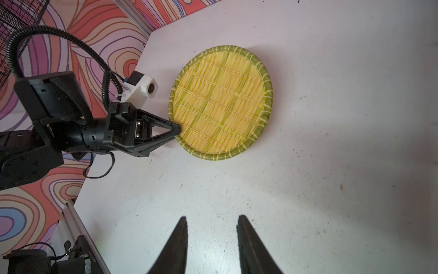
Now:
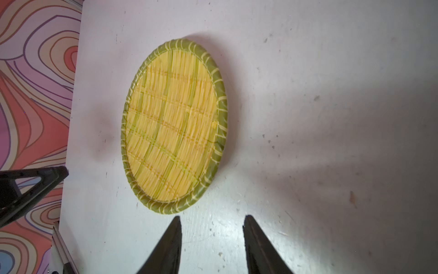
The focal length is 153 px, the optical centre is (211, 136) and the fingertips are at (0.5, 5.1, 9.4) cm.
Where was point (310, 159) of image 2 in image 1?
[320, 166]
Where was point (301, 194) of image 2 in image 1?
[313, 184]
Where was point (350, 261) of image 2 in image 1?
[338, 221]
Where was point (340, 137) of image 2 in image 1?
[338, 156]
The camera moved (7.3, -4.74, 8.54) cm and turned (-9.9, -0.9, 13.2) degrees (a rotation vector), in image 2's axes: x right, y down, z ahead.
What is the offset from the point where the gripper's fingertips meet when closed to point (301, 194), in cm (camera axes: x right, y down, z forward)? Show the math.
Same point in image 1: (313, 184)
Lens distortion: small
With the camera's turn undone = (313, 184) rotated by (9.9, 0.9, -13.2) degrees = (319, 133)
Disparity in y = 133 − 194 = -61 px
Pixels from centre = 133 − 136 = -3 px
Depth = (focal length × move down − pixels from centre × move ahead) / disparity = (153 × (-4.74) − (-3) × 8.54) / (-61) = (-725.22 − (-25.62)) / (-61) = -699.6 / (-61) = 11.5 cm
Right of the camera ≈ 6.8 cm
Down from the camera ≈ 4.0 cm
From the fingertips = (right, down, depth) − fingertips = (6.8, 4.0, 11.5) − (0.5, 5.1, 9.4) = (6.3, -1.1, 2.1) cm
Between the fingers? no
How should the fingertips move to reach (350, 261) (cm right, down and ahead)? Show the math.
Same point in image 1: (338, 221)
Lens distortion: small
With the camera's turn undone = (338, 221) rotated by (9.9, 0.9, -13.2) degrees = (347, 161)
Disparity in y = 161 − 261 = -100 px
Pixels from centre = 161 − 136 = 25 px
Depth = (focal length × move down − pixels from centre × move ahead) / disparity = (153 × (-4.74) − 25 × 8.54) / (-100) = (-725.22 − 213.5) / (-100) = -938.72 / (-100) = 9.4 cm
Right of the camera ≈ 8.5 cm
Down from the camera ≈ 7.1 cm
From the fingertips = (right, down, depth) − fingertips = (8.5, 7.1, 9.4) − (0.5, 5.1, 9.4) = (8.0, 2.0, 0.0) cm
Between the fingers? no
